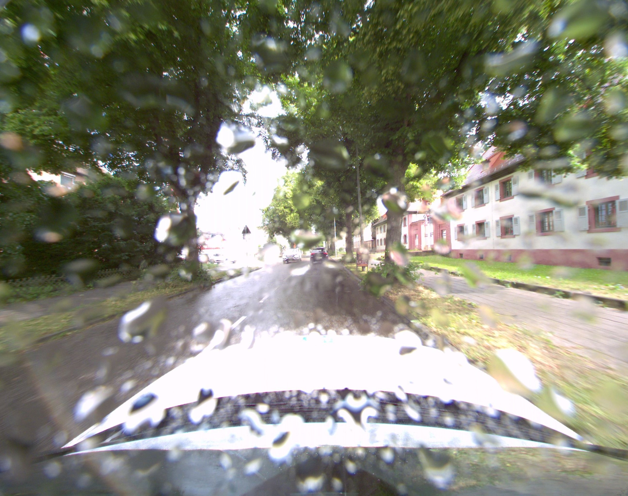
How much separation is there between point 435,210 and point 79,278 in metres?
41.2

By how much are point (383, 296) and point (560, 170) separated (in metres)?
7.63

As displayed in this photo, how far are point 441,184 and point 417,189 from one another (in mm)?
2866

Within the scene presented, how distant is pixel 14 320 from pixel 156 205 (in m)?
13.0

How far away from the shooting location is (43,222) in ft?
31.1

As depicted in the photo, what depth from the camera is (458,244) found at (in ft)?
83.2

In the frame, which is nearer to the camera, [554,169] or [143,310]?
[143,310]

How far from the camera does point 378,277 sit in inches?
302

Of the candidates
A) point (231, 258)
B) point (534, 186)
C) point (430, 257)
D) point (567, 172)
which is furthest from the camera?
point (231, 258)

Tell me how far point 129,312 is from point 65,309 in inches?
71.3

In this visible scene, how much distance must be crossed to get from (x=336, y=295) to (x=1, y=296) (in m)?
10.2

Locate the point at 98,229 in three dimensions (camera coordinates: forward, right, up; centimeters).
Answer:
(1332, -1250, 96)

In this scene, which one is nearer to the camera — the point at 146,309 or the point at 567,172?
the point at 146,309

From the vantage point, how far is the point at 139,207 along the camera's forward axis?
16.1 m

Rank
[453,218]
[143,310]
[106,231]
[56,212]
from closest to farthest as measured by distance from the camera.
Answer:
[143,310] < [56,212] < [106,231] < [453,218]

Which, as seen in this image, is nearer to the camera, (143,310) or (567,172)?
(143,310)

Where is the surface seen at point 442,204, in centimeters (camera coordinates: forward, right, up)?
(3948, 2076, 697)

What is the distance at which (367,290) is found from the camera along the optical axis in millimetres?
8217

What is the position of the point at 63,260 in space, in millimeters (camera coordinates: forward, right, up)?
(11399, -12348, -655)

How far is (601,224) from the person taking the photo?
41.8ft

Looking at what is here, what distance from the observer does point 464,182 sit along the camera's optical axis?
404 inches

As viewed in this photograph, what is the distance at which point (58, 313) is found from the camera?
580 cm

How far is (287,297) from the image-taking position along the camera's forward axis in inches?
287
